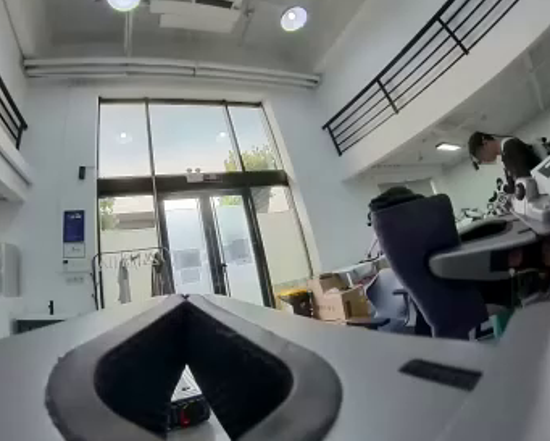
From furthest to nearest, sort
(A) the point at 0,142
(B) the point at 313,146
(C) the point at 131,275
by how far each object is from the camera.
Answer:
(B) the point at 313,146, (C) the point at 131,275, (A) the point at 0,142

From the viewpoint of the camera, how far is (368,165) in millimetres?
4734

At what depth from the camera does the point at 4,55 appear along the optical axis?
4.657ft

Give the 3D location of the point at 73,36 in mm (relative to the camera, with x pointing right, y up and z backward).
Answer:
(-3500, 3450, -2635)

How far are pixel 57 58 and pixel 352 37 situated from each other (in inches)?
222.63

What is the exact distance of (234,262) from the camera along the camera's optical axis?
150.99 inches

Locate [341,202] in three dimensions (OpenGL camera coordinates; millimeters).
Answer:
(1283, 322, -4951)

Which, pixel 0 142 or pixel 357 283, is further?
pixel 357 283

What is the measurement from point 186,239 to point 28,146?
9.494 feet

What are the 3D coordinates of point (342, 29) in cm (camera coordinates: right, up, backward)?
(173.1, 385.4, -445.5)

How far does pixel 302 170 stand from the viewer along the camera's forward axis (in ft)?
15.33

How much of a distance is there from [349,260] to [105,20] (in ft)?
20.63

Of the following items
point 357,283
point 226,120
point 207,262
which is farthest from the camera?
point 226,120

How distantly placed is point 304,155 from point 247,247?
2122 mm

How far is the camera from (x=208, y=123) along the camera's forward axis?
4236 millimetres

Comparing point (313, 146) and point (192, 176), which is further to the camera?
point (313, 146)

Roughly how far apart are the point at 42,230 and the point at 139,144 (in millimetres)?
2055

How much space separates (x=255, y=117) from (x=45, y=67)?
13.788 ft

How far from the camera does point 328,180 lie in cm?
494.3

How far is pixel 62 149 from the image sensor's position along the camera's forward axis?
2533 mm

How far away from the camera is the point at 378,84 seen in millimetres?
4221

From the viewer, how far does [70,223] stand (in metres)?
2.44

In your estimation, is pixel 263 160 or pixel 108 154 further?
pixel 263 160
